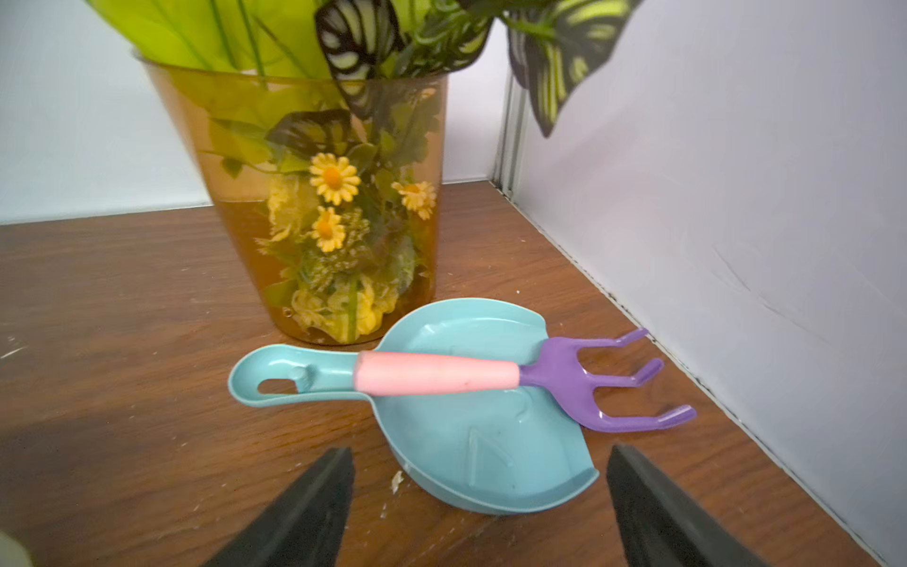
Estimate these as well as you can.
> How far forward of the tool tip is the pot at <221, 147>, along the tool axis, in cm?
11.6 cm
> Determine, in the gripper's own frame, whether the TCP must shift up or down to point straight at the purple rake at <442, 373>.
down
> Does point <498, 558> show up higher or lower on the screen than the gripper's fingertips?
lower
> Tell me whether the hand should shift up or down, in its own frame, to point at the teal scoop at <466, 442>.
down
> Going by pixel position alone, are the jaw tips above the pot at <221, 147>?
no
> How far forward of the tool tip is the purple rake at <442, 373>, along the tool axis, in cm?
9.6 cm
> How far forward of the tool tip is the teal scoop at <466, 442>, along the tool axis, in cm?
7.2 cm
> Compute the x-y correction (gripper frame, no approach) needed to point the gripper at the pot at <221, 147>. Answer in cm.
left: 13.1 cm and up: 7.4 cm
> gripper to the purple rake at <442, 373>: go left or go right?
left
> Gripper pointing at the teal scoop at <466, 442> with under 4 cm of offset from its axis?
no
